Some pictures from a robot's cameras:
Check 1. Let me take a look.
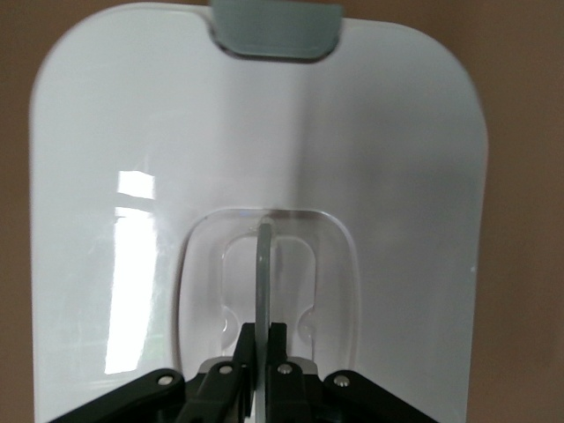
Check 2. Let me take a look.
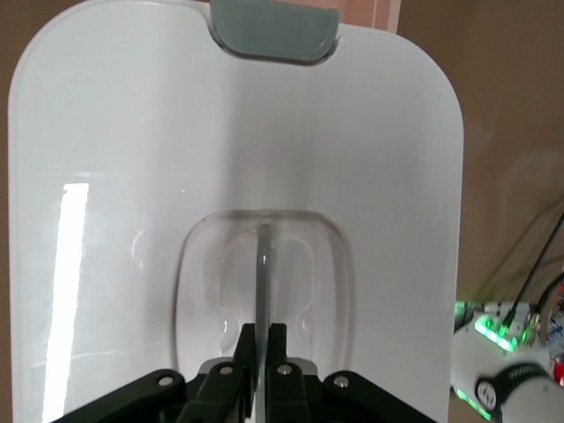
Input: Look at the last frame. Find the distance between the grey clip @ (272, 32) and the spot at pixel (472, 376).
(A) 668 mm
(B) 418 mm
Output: A
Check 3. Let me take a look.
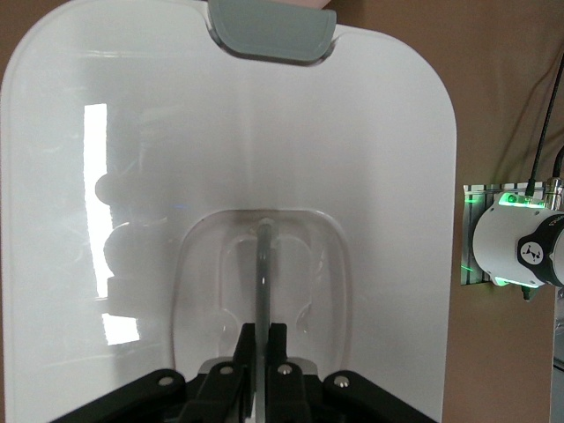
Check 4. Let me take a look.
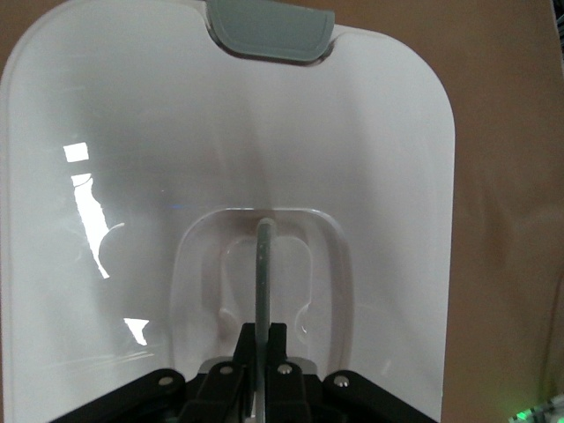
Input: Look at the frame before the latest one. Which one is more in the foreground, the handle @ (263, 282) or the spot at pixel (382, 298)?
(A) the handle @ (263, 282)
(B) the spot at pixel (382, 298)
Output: A
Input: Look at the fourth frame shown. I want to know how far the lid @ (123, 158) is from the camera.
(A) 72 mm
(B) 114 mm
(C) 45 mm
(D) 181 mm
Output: D
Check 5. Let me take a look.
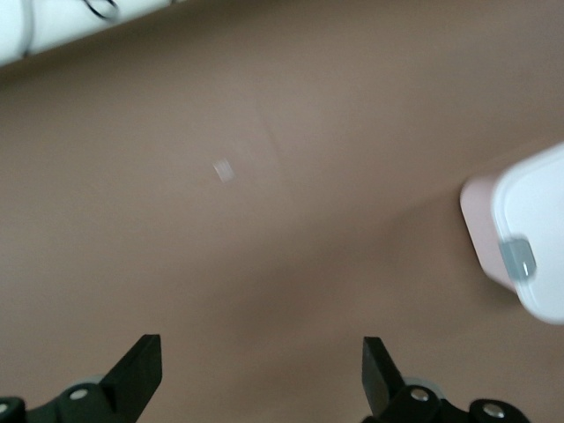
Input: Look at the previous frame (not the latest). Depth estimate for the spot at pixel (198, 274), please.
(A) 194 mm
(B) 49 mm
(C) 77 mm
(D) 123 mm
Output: A
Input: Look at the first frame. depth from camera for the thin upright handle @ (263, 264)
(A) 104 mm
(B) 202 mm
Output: B
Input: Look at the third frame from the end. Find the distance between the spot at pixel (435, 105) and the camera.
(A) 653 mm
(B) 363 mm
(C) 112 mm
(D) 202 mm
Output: D
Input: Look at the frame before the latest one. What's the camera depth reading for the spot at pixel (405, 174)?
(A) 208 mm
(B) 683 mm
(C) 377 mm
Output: A
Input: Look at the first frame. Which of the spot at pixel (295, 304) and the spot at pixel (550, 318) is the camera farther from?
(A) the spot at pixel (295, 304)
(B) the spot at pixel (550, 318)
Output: B
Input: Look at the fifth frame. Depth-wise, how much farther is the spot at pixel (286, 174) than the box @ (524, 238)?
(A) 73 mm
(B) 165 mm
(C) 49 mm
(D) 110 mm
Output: D
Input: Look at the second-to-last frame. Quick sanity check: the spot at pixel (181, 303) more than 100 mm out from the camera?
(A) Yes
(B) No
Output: A
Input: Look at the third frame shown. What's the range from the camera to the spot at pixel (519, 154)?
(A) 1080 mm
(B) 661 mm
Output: B
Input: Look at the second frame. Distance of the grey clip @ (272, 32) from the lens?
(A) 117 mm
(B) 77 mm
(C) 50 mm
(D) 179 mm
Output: D
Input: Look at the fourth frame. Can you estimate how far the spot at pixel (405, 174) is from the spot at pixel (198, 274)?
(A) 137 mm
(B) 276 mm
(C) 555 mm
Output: A
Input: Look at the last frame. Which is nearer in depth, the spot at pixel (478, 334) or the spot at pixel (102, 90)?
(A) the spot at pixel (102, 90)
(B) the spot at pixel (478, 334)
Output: A
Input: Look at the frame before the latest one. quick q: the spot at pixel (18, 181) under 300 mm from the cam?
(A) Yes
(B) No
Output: A
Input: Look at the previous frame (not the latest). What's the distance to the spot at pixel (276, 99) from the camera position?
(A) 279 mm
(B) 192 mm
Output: B
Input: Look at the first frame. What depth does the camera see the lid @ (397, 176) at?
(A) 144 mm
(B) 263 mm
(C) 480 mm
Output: B
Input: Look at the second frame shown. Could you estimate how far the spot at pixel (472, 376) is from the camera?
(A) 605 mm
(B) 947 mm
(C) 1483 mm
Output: A
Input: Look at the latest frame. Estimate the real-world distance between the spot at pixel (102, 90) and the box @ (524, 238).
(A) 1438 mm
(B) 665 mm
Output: B
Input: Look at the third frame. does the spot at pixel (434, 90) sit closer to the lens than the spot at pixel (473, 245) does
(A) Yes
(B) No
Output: A
